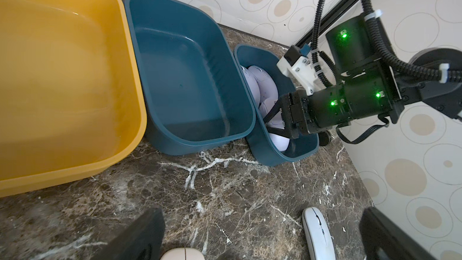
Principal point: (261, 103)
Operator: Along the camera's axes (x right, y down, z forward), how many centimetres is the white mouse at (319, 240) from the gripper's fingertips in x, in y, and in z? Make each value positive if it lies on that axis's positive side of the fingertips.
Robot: (10.3, 16.9, 25.2)
